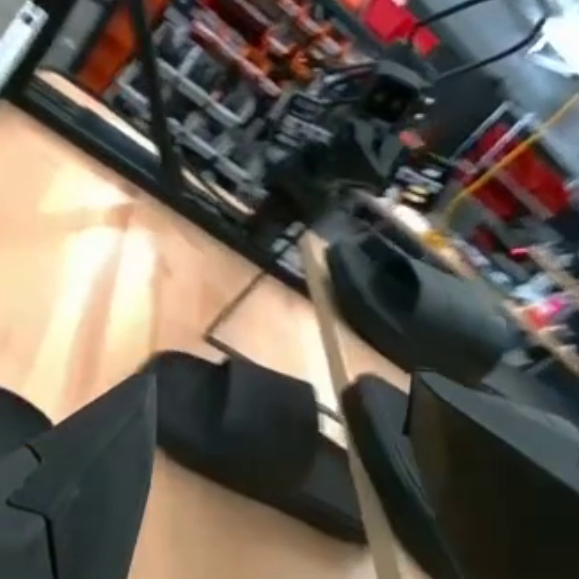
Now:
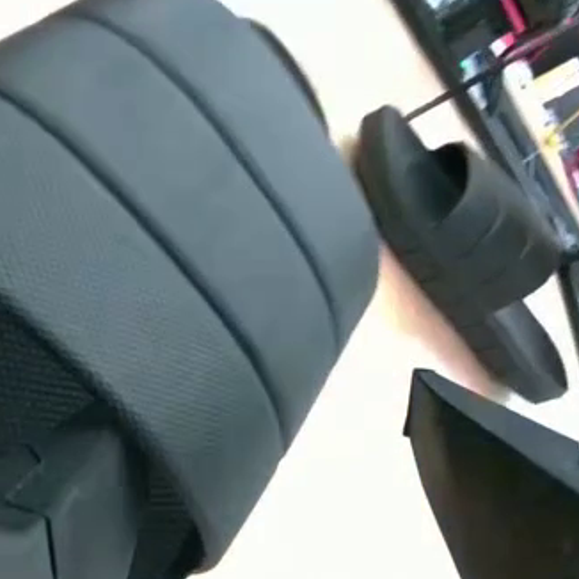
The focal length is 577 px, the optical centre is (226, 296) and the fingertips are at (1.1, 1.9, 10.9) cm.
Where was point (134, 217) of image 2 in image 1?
out of view
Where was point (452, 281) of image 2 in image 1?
[247, 473]
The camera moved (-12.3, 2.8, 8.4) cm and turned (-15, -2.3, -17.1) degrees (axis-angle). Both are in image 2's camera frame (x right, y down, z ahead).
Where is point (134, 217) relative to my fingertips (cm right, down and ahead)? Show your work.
Same point in image 1: out of view, so can't triangulate
Estimated depth ≈ 9.7 cm
Right of the camera = (x - centre x) · depth / focal length = (134 - 226) · 9.7 / 577 = -1.5 cm
Down from the camera = (y - centre y) · depth / focal length = (217 - 296) · 9.7 / 577 = -1.3 cm
Offset = (right, down, depth) - fingertips = (-1.5, -1.3, 9.7) - (1.1, 1.9, 10.9) = (-2.6, -3.2, -1.2) cm
Between the fingers? no
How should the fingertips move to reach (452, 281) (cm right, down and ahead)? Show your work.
Same point in image 1: (247, 473)
Lens distortion: small
Without the rotation = (247, 473) rotated by (15, 2.3, 17.1) degrees = (240, 321)
Parallax in x = 240 - 452 = -212 px
Pixels from centre = 240 - 226 = 14 px
Depth = (focal length · move right - pixels from centre · move ahead) / parallax = (577 · (-12.3) - 14 · 8.4) / (-212) = (-7097.1 - 117.6) / (-212) = -7214.7 / (-212) = 34.0 cm
Right of the camera = (x - centre x) · depth / focal length = (452 - 226) · 34.0 / 577 = 13.3 cm
Down from the camera = (y - centre y) · depth / focal length = (281 - 296) · 34.0 / 577 = -0.9 cm
Offset = (right, down, depth) - fingertips = (13.3, -0.9, 34.0) - (1.1, 1.9, 10.9) = (12.2, -2.8, 23.1) cm
Between the fingers? no
